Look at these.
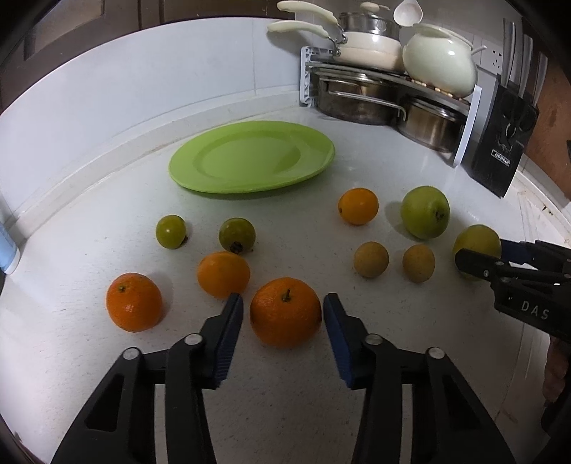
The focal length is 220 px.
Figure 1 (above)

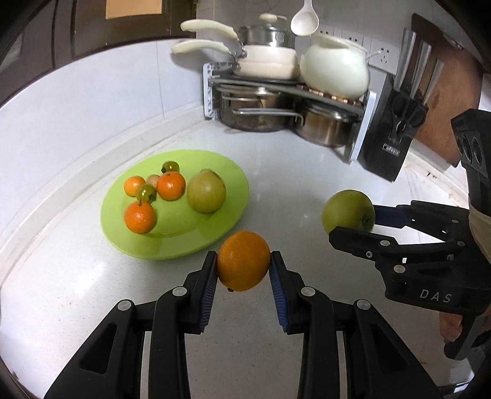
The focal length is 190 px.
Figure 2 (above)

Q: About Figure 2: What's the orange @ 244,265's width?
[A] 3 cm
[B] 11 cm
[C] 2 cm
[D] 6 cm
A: A
